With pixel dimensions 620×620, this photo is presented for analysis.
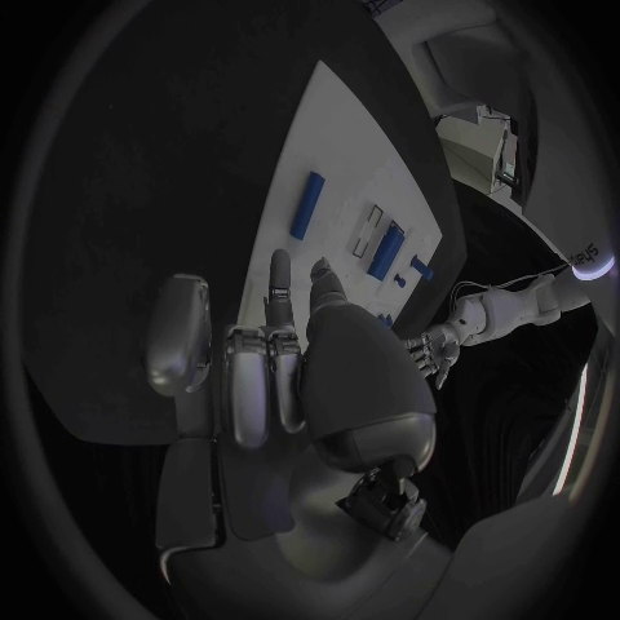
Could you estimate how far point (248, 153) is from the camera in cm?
11.5

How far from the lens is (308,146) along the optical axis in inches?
5.06

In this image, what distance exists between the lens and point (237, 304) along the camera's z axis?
186mm

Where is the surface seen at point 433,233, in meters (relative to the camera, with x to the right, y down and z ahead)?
(0.273, -0.132, 0.299)

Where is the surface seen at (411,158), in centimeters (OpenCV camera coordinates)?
(14.8, -17.0, 18.1)

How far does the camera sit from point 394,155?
0.17 metres

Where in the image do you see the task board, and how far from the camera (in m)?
(349,155), 0.148 m

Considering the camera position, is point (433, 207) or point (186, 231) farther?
point (433, 207)

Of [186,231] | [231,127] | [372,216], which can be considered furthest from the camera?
[372,216]

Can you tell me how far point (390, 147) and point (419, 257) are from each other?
0.21m

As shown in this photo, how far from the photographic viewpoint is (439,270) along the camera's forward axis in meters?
0.42

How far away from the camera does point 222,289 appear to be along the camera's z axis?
17.0cm

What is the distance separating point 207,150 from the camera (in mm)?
100

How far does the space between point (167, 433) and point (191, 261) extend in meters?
0.30

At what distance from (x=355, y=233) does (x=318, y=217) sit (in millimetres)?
61

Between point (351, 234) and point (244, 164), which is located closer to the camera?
point (244, 164)

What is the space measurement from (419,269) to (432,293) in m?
0.28

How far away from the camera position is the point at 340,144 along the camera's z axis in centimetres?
13.8
